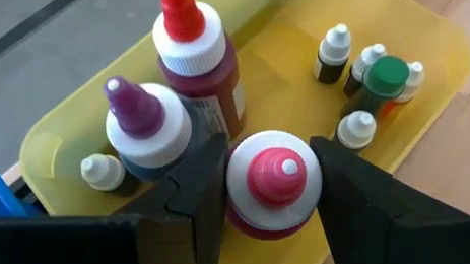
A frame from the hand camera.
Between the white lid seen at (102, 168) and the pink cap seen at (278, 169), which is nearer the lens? The pink cap.
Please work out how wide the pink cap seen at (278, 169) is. Approx. 0.6 in.
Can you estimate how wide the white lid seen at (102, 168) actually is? Approx. 0.8 in.
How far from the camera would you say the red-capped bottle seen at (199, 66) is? Approx. 5.0 in.
